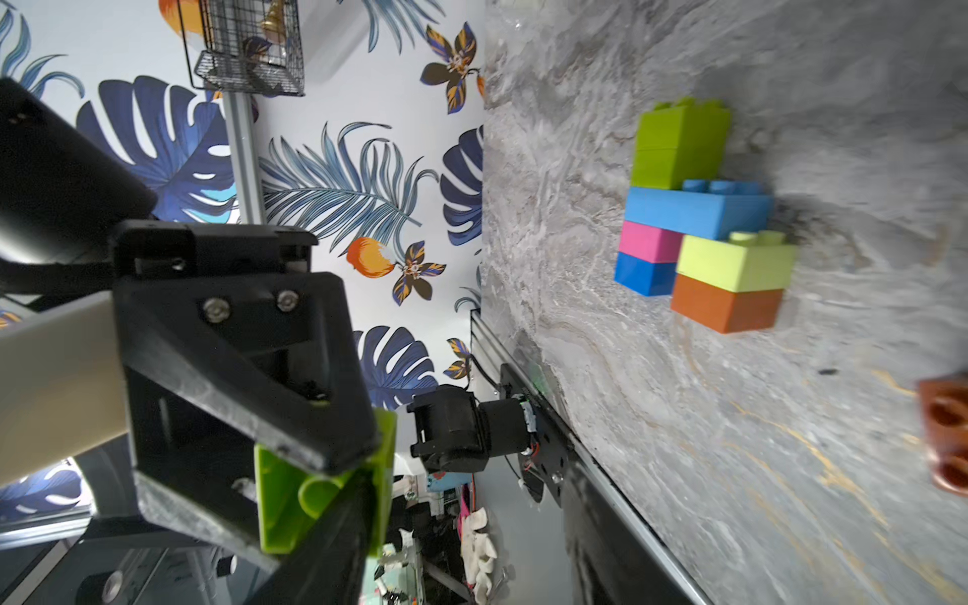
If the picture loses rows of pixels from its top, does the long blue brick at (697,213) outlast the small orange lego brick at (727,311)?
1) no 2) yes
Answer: 1
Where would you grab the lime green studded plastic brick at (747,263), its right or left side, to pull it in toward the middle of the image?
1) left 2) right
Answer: 1
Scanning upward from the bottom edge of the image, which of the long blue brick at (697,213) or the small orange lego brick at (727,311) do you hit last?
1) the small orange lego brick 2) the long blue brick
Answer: 2
